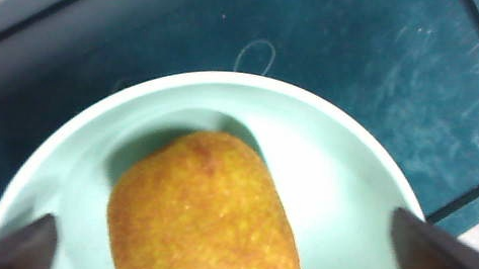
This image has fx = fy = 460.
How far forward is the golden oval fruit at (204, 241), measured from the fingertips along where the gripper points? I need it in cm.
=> 0.6 centimeters more.
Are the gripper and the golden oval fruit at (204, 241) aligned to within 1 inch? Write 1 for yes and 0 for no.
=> 1
